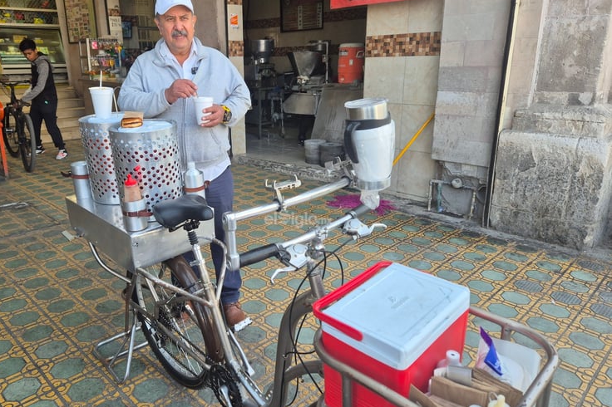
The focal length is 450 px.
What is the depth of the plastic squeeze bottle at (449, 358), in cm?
106.9
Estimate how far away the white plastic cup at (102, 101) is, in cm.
198.6
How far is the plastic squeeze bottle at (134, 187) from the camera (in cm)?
168.3
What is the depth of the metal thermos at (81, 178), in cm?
205.9
